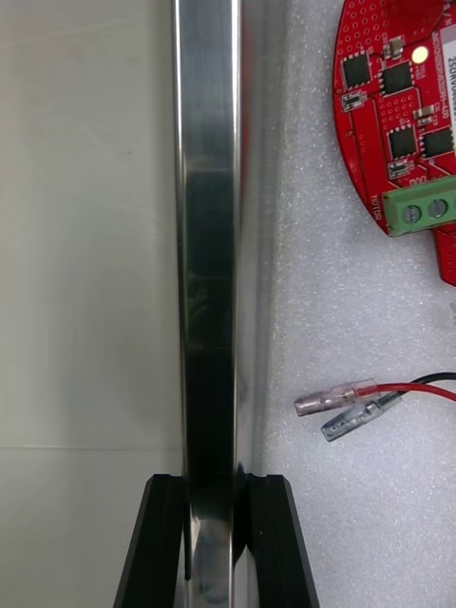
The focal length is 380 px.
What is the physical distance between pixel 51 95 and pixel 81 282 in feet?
0.155

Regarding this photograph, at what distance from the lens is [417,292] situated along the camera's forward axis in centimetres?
9.8

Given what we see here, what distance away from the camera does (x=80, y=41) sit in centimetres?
8.8

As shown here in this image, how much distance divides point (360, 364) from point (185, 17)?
8.9 centimetres

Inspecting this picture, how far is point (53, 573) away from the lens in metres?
0.136

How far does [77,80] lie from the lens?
9.0cm

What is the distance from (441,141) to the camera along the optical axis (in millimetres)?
83

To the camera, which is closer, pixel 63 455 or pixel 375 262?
pixel 375 262

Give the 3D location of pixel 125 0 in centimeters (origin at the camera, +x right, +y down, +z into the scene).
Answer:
(-2.2, -6.9, 8.5)

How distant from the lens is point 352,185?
0.301 feet

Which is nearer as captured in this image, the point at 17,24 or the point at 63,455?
the point at 17,24

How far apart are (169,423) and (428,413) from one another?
76mm

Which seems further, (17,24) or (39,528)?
(39,528)

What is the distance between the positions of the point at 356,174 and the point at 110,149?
61 mm

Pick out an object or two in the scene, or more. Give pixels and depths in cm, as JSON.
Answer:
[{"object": "circuit board", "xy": [399, 113], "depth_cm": 8.3}]

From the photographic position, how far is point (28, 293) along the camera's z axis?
4.16 inches

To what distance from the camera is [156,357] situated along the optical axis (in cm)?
11.0

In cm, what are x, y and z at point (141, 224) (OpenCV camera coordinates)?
(-2.1, -2.1, 9.9)
